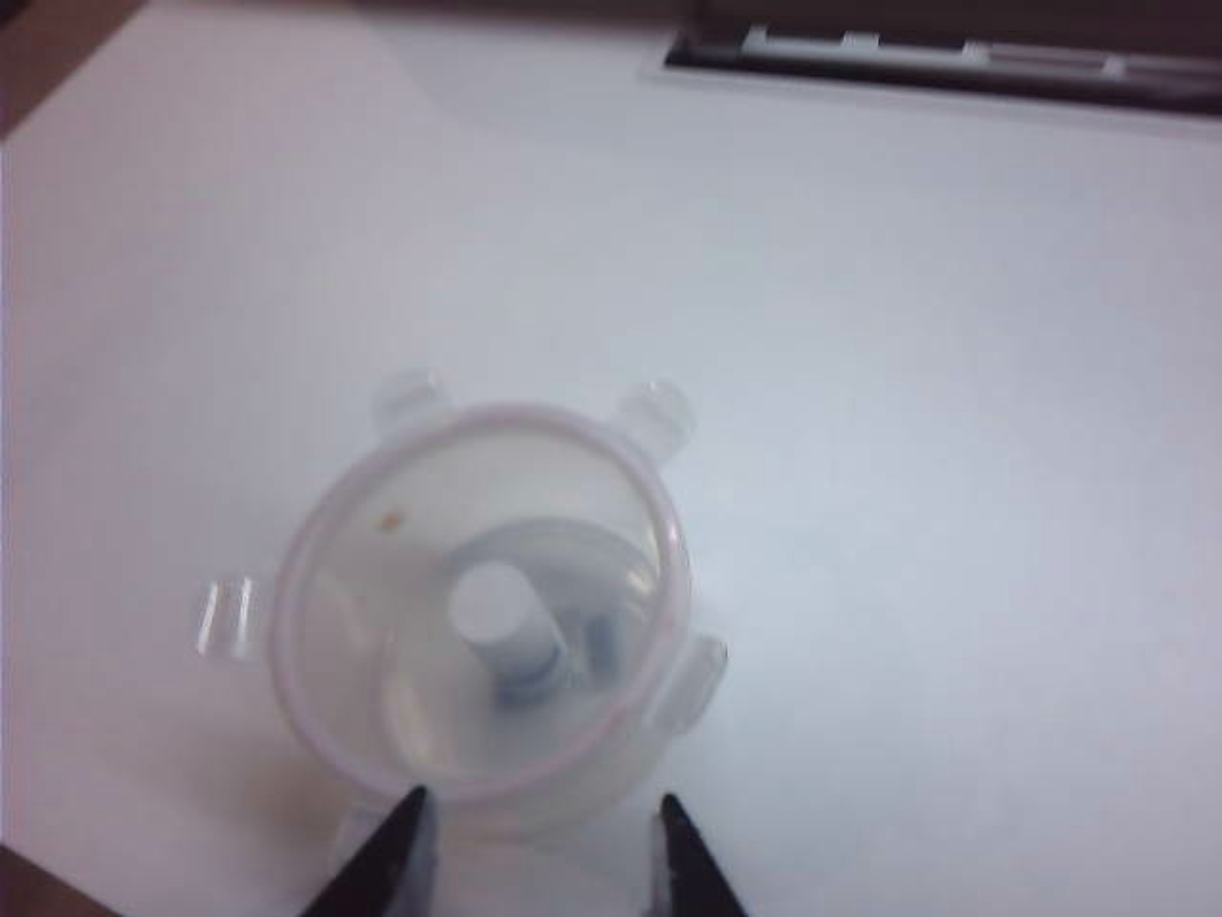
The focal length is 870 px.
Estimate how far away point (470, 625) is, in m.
0.321
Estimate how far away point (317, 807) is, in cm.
36.1
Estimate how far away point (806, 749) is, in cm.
33.6
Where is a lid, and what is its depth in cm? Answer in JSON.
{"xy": [482, 597], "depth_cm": 32.3}
